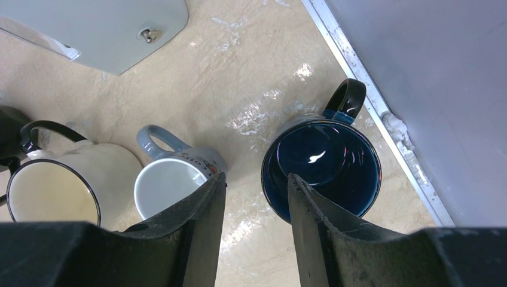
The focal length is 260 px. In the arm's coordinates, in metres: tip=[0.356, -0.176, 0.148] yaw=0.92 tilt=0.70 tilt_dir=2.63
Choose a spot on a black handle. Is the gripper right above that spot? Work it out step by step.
Black handle: pixel (28, 143)
Going straight down, the gripper lands at: (263, 172)
Gap right in the image ~ -0.206 m
Gap up in the image ~ 0.021 m
Image right, in the arm's axes = (cos(yaw), sin(yaw)) = (cos(0.92), sin(0.92)) = (0.606, 0.796)
Image up, in the arm's axes = (-sin(yaw), cos(yaw)) = (-0.796, 0.606)
Move = gap right * image right + gap up * image up = -0.206 * (0.606, 0.796) + 0.021 * (-0.796, 0.606) = (-0.142, -0.151) m
New position = tip + move = (0.356, -0.176) + (-0.142, -0.151) = (0.214, -0.327) m
Length of the move = sqrt((-0.142)**2 + (-0.151)**2) = 0.207 m
Lined up (within 0.02 m)? 0.207 >= 0.02, so no
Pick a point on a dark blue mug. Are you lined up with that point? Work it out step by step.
Dark blue mug: pixel (319, 149)
Going straight down, the gripper lands at: (263, 172)
Gap right in the image ~ 0.052 m
Gap up in the image ~ 0.008 m
Image right, in the arm's axes = (cos(yaw), sin(yaw)) = (cos(0.92), sin(0.92)) = (0.606, 0.796)
Image up, in the arm's axes = (-sin(yaw), cos(yaw)) = (-0.796, 0.606)
Move = gap right * image right + gap up * image up = 0.052 * (0.606, 0.796) + 0.008 * (-0.796, 0.606) = (0.025, 0.046) m
New position = tip + move = (0.356, -0.176) + (0.025, 0.046) = (0.381, -0.130) m
Length of the move = sqrt(0.025**2 + 0.046**2) = 0.052 m
Lined up (within 0.02 m)? 0.052 >= 0.02, so no
